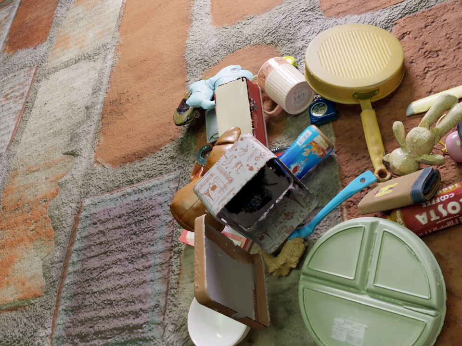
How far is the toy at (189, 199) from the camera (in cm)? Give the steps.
Edges: (237, 126), (218, 230)
Physical size ≈ 19.2 cm
Size in pixels = √((237 − 218)² + (230 − 126)²) = 106 px
Focal length ≈ 440 px
Distance from the camera = focal length × physical size / size in pixels = 440 × 19.2 / 106 = 79.7 cm
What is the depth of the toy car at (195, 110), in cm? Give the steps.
Edges: (173, 114), (214, 88)
Physical size ≈ 11.4 cm
Size in pixels = √((214 − 173)² + (114 − 88)²) = 49 px
Distance from the camera = focal length × physical size / size in pixels = 440 × 11.4 / 49 = 102.4 cm
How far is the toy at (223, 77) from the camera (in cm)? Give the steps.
Edges: (187, 104), (251, 72)
Physical size ≈ 16.2 cm
Size in pixels = √((251 − 187)² + (104 − 72)²) = 72 px
Distance from the camera = focal length × physical size / size in pixels = 440 × 16.2 / 72 = 99.0 cm
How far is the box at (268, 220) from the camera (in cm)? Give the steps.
Edges: (268, 148), (203, 305)
Physical size ≈ 26.5 cm
Size in pixels = √((268 − 203)² + (305 − 148)²) = 170 px
Distance from the camera = focal length × physical size / size in pixels = 440 × 26.5 / 170 = 68.6 cm
